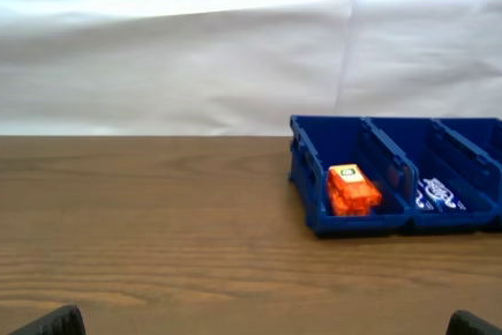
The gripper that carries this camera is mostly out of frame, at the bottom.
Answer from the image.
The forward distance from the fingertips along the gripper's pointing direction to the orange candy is 29 cm.
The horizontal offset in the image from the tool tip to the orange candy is 8 cm to the right.
